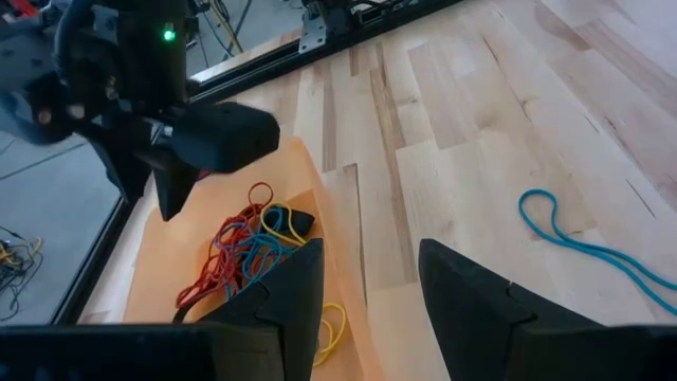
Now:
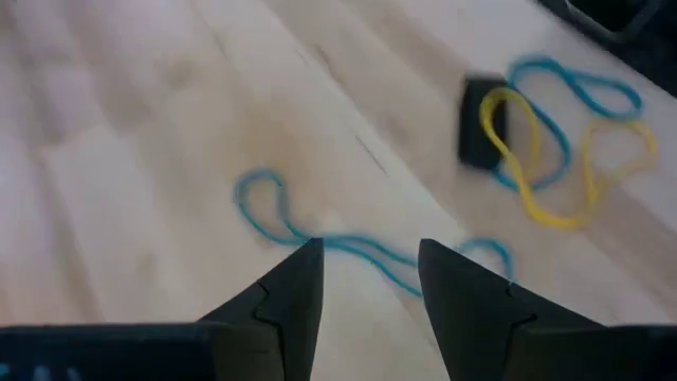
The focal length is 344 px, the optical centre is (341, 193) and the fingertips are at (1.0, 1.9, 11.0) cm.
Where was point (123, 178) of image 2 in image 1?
[439, 174]
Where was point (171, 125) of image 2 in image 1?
[478, 150]
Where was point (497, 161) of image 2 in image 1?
out of view
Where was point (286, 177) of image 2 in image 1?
[561, 198]
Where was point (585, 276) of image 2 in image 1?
out of view
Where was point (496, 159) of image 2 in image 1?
out of view
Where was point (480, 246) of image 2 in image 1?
out of view
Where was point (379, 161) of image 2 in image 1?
[650, 205]
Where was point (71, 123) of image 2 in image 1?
[411, 137]
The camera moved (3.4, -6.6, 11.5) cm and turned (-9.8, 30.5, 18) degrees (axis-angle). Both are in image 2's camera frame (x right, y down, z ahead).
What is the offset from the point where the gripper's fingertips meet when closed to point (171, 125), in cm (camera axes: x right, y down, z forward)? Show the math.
Match in image 1: (478, 150)
Lens distortion: small
With the camera's turn undone = (478, 150) rotated by (9.8, -30.5, -18) degrees = (263, 80)
Disparity in x = 263 − 171 = 92 px
Pixels from centre = 263 − 341 = -78 px
Depth = (focal length × move right − pixels from centre × move ahead) ÷ disparity = (344 × 3.4 − (-78) × 11.5) ÷ 92 = (1169.6 − (-897)) ÷ 92 = 2066.6 ÷ 92 = 22.5 cm
Right of the camera = (x − centre x) × depth ÷ focal length = (171 − 341) × 22.5 ÷ 344 = -11.1 cm
Down from the camera = (y − centre y) × depth ÷ focal length = (125 − 193) × 22.5 ÷ 344 = -4.4 cm
Offset = (right, down, depth) − fingertips = (-11.1, -4.4, 22.5) − (1.0, 1.9, 11.0) = (-12.1, -6.3, 11.5) cm
If I closed now, would that point be between the fingertips? no
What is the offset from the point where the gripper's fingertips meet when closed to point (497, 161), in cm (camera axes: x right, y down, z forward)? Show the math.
Match in image 1: out of view, so can't triangulate
Depth by eye ≈ 17.1 cm
Right of the camera = (x − centre x) × depth ÷ focal length = (497 − 341) × 17.1 ÷ 344 = 7.8 cm
Down from the camera = (y − centre y) × depth ÷ focal length = (161 − 193) × 17.1 ÷ 344 = -1.6 cm
Offset = (right, down, depth) − fingertips = (7.8, -1.6, 17.1) − (1.0, 1.9, 11.0) = (6.8, -3.5, 6.1) cm
If I closed now, would that point be between the fingertips? no
